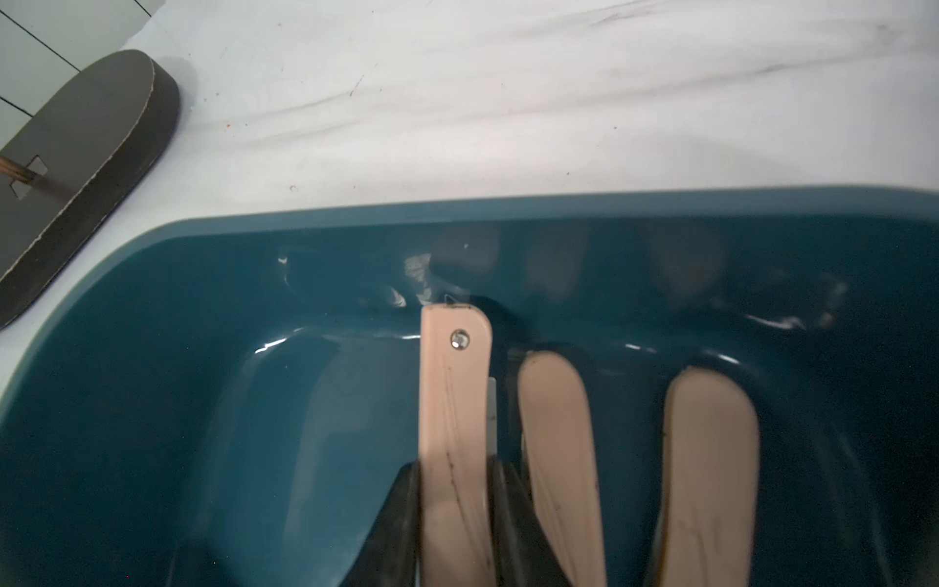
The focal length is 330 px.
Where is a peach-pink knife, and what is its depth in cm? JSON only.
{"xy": [452, 396], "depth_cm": 9.8}
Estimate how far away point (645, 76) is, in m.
0.154
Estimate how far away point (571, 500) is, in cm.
9.1
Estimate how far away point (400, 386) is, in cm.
12.8
